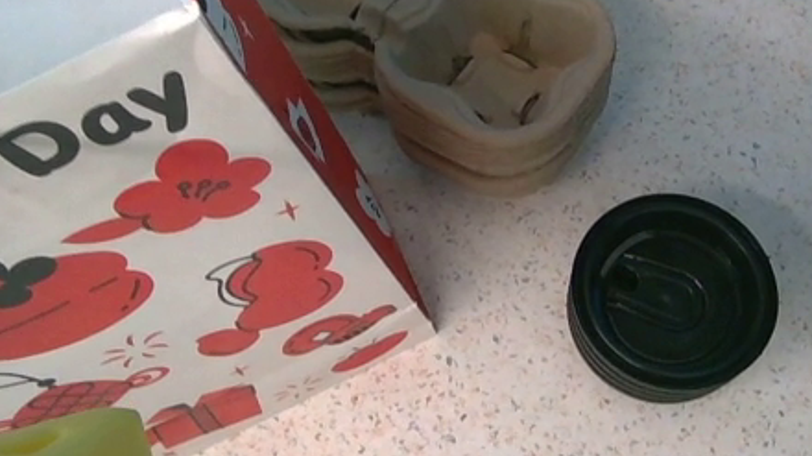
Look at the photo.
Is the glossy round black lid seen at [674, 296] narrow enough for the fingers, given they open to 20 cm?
Yes

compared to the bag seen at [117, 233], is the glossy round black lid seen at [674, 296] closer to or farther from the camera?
Farther

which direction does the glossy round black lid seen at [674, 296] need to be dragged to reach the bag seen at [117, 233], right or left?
Left

